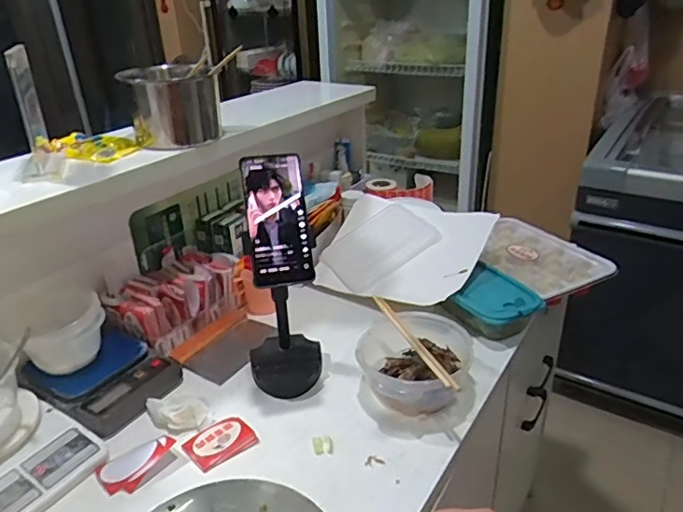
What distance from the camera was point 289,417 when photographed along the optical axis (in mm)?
703

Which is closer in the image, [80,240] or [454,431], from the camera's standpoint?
[454,431]

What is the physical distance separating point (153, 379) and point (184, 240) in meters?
0.31

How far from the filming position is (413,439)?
0.67 meters

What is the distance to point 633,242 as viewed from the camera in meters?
1.51

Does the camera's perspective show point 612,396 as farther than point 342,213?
Yes

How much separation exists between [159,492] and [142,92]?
0.55 metres

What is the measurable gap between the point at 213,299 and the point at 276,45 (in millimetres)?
1941

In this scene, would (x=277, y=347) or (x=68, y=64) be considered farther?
(x=68, y=64)

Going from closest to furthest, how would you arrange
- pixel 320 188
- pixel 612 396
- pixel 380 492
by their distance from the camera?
1. pixel 380 492
2. pixel 320 188
3. pixel 612 396

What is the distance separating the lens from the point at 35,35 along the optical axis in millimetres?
1976

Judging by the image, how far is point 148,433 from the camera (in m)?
0.69

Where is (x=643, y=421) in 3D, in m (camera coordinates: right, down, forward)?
(0.945, 0.519, 1.691)

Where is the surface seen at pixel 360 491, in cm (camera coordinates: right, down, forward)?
(2.1, 26.2, 59.9)

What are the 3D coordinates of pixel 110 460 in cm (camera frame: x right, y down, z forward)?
(-28.0, 24.8, 65.5)

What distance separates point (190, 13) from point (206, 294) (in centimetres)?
207.3

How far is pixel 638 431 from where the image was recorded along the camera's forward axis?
1.68 meters

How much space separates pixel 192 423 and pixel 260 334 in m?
0.20

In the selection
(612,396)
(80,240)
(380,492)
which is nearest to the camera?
(380,492)

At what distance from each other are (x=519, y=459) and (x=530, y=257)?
2.509 ft

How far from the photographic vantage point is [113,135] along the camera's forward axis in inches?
34.71

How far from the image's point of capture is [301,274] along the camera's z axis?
64.9 cm

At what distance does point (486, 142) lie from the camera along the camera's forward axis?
1949 millimetres
